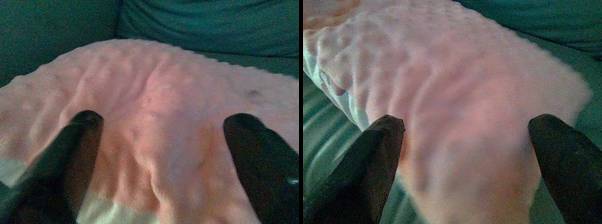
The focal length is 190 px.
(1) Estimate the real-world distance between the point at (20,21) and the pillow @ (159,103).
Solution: It's about 20.2 cm.
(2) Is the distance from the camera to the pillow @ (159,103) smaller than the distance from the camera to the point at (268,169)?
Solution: nope
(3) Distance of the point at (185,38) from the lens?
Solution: It's 41.1 cm away.
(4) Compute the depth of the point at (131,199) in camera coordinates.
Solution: Roughly 9.6 cm.
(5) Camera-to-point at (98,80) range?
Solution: That's 14.8 cm.
